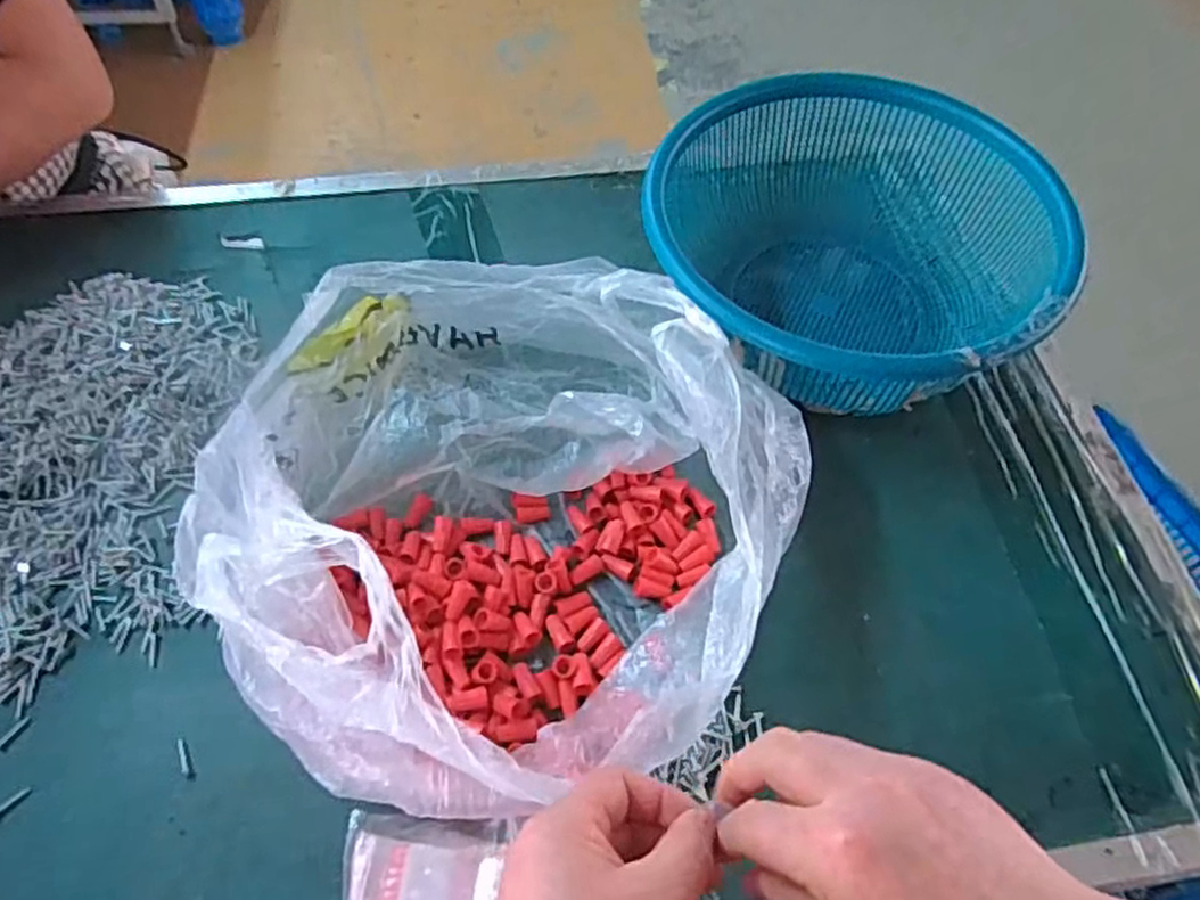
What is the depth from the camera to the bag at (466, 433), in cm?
47.8
